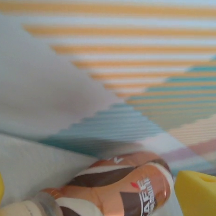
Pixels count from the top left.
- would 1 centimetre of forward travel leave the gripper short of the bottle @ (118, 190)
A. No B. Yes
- B. Yes
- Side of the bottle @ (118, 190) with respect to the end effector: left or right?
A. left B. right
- B. right
